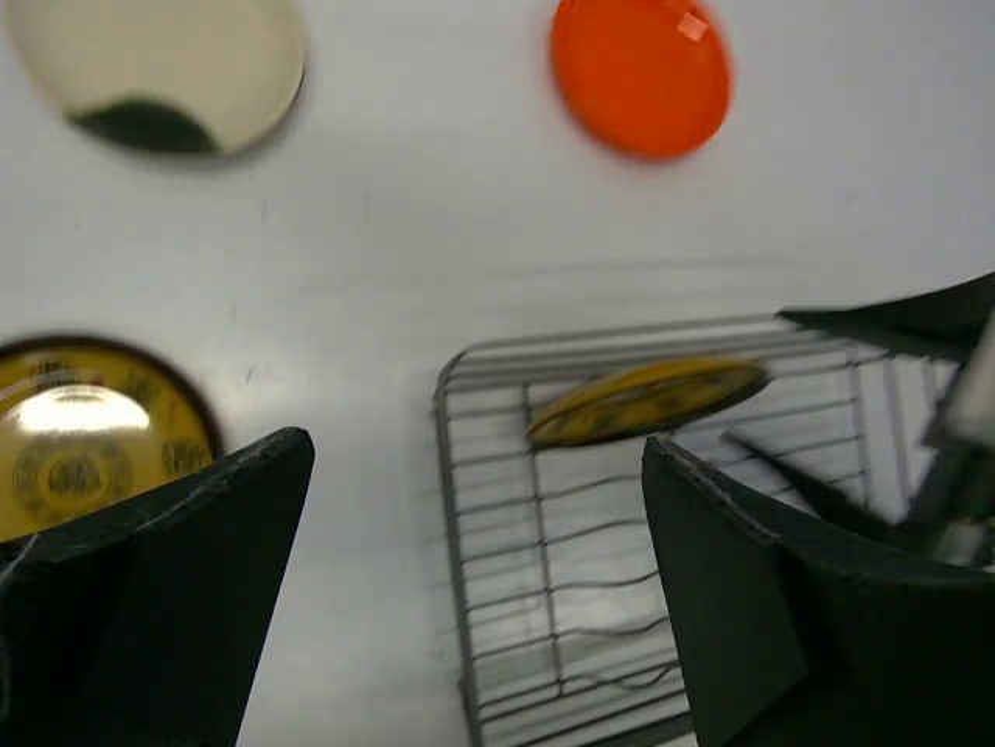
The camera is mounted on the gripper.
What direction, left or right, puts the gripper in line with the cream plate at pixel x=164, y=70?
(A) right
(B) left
(B) left

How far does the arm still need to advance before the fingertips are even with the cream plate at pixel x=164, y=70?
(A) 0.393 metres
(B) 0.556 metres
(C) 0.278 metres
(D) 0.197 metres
(C) 0.278 metres

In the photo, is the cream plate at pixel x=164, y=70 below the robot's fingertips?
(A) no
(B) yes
(A) no

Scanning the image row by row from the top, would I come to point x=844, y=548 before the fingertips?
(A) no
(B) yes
(A) no

